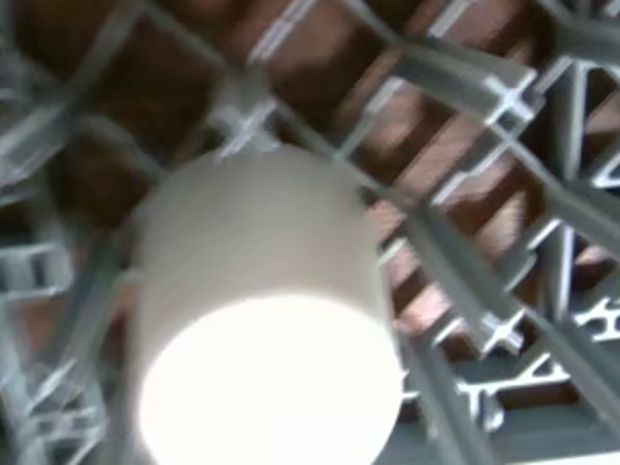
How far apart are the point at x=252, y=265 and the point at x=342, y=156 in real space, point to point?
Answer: That's roughly 7.8 centimeters.
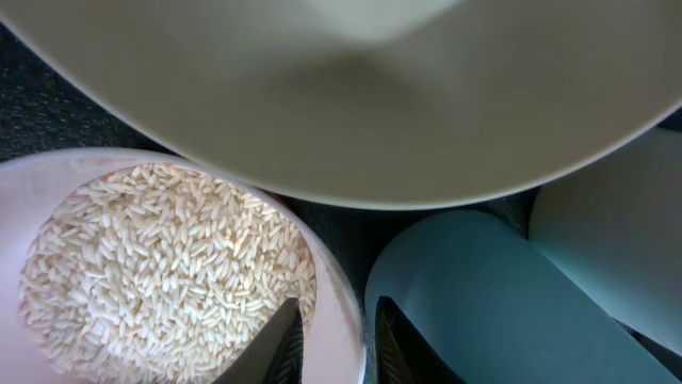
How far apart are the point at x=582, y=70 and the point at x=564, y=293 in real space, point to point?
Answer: That's roughly 6.6 centimeters.
